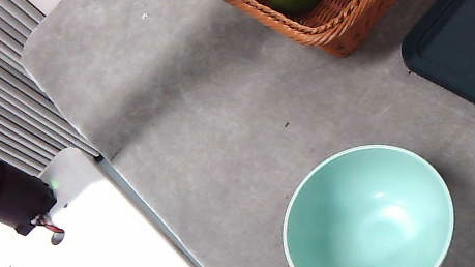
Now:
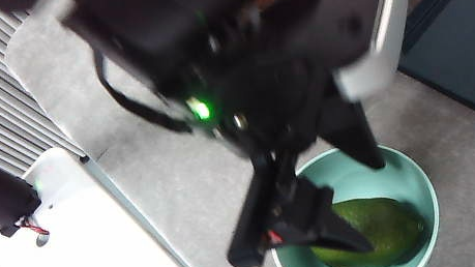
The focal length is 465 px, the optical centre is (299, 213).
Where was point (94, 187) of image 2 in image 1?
[108, 187]
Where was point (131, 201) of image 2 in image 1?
[145, 200]
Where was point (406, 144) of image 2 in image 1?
[420, 145]
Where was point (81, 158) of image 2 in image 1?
[95, 158]
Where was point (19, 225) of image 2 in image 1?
[34, 223]
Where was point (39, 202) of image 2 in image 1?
[54, 201]
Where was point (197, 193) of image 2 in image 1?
[209, 193]
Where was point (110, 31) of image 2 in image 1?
moved
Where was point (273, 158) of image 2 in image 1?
moved
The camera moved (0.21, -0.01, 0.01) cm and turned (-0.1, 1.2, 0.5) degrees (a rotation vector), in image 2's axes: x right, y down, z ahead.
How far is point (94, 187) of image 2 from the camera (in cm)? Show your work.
In image 1: (108, 187)
Lens distortion: small
Without the rotation = (108, 187) rotated by (0.1, -1.2, -0.5) degrees = (96, 188)
Parallax in x = 96 - 94 = 2 px, too small to triangulate
Depth by eye ~ 50.4 cm
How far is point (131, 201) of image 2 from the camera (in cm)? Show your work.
In image 1: (145, 200)
Lens distortion: small
Without the rotation = (145, 200) rotated by (0.1, -1.2, -0.5) degrees = (134, 200)
Parallax in x = 134 - 131 = 3 px, too small to triangulate
Depth by eye ~ 48.1 cm
